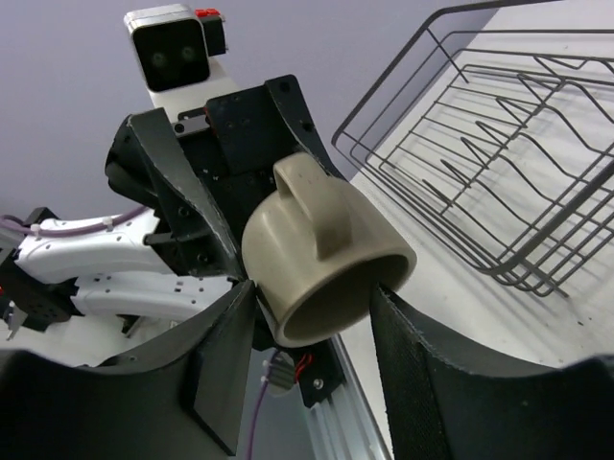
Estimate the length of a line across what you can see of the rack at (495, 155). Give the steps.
Physical size ~ 31.3 cm
Edge pixels: (434, 236), (596, 29)
Apparent size = sqrt((596 - 434)**2 + (236 - 29)**2) = 263 px
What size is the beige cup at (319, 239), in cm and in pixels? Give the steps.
Physical size ~ 5.8 cm
Edge pixels: (260, 290), (367, 199)
Apparent size = sqrt((367 - 260)**2 + (290 - 199)**2) = 140 px
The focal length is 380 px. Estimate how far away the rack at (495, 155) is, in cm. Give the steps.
Distance = focal length * physical size / apparent size = 380 * 31.3 / 263 = 45.2 cm
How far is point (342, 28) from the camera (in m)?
0.627
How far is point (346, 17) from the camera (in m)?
0.621
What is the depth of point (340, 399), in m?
0.467
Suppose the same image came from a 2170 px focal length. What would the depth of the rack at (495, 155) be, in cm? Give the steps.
Distance = focal length * physical size / apparent size = 2170 * 31.3 / 263 = 258.3 cm
